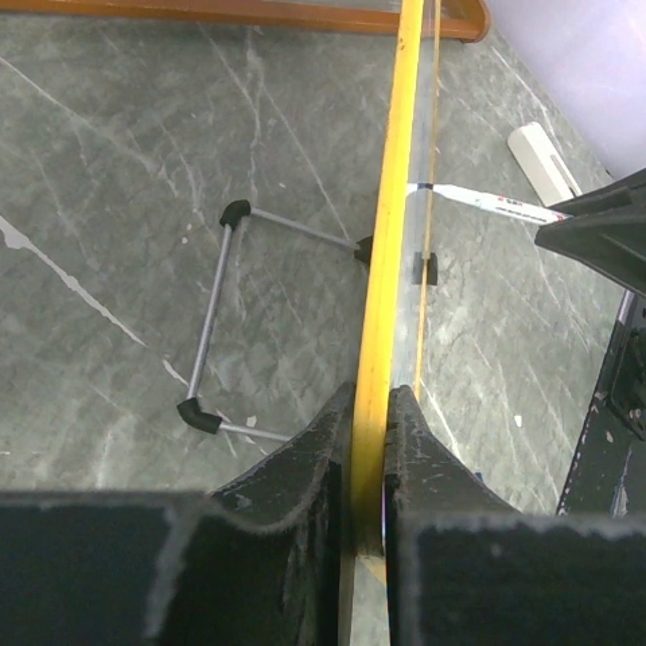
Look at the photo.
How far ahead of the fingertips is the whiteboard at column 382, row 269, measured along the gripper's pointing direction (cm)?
Around 0.8 centimetres to go.

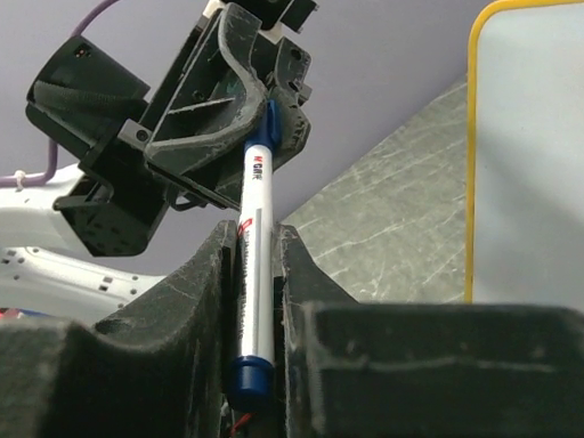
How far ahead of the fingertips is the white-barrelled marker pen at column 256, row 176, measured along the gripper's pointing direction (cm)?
Around 2.3 centimetres to go.

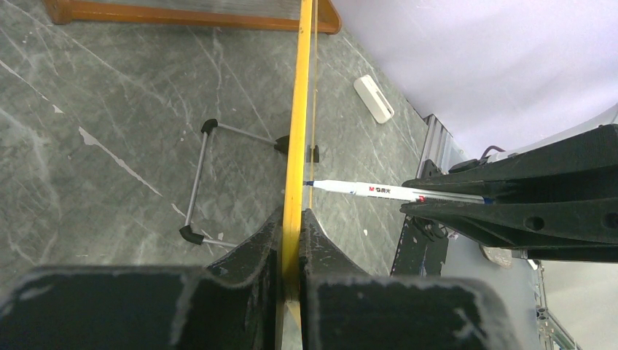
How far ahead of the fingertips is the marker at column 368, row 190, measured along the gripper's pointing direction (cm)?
Around 4.8 centimetres to go.

